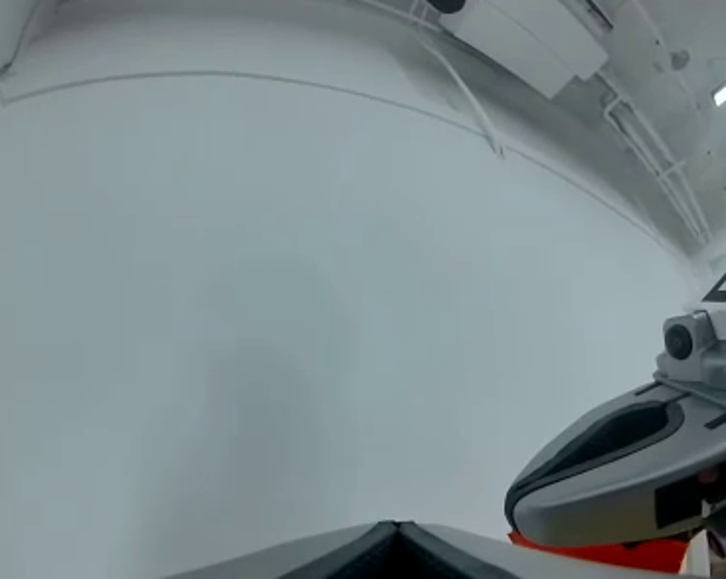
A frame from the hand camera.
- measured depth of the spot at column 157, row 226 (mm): 461
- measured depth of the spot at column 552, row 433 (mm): 513
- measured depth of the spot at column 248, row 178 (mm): 581
